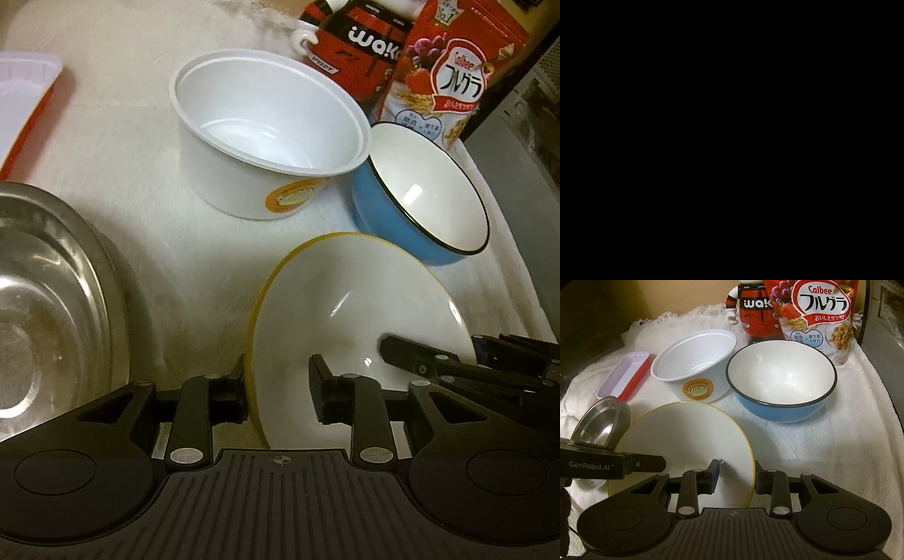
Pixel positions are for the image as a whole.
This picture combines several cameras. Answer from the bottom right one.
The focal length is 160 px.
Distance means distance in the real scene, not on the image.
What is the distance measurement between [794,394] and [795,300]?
0.164m

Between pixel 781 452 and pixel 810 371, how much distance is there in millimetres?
123

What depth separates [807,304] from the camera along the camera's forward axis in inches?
7.39

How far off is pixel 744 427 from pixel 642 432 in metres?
0.135

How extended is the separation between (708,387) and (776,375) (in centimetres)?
11.0

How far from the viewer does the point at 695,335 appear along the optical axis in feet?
0.887

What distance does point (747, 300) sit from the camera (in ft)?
0.741

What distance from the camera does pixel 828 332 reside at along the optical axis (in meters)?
0.210

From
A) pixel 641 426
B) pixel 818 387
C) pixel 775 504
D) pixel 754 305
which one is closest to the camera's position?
pixel 775 504

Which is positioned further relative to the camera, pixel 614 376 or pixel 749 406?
pixel 614 376

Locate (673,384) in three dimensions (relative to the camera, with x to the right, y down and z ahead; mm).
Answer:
(-83, -58, 208)

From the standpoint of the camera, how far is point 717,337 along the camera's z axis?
0.260m

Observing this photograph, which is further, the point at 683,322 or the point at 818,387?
the point at 683,322

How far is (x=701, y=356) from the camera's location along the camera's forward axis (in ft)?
0.972

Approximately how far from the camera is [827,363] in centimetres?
17.6

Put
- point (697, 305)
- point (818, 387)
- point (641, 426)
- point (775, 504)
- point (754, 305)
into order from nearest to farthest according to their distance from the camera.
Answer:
point (775, 504) → point (641, 426) → point (818, 387) → point (754, 305) → point (697, 305)

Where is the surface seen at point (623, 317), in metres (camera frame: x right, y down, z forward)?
(-0.406, -0.397, 0.382)

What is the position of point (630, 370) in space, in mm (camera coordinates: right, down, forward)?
(-305, -164, 385)

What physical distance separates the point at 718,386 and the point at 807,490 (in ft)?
0.631

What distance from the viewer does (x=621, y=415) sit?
0.211 meters

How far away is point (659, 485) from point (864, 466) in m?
0.227

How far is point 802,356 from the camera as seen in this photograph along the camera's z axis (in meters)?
0.208
